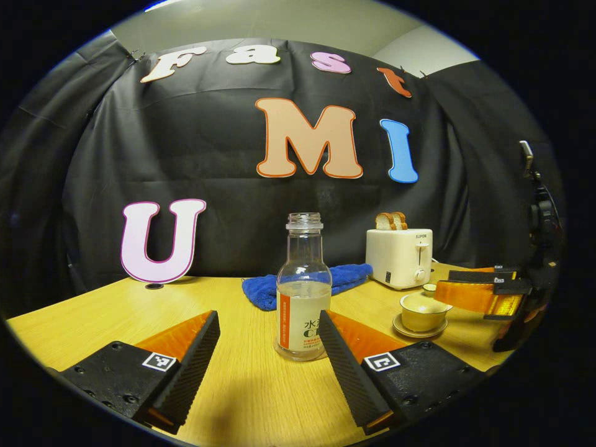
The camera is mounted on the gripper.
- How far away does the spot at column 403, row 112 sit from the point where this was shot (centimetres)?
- approx. 64.5 cm
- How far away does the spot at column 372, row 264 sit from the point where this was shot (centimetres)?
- approx. 54.4 cm
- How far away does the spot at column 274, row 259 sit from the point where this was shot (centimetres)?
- approx. 57.1 cm
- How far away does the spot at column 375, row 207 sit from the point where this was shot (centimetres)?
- approx. 63.8 cm
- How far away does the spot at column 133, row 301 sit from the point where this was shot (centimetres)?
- approx. 28.1 cm
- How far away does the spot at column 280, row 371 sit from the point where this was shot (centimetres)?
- approx. 15.5 cm
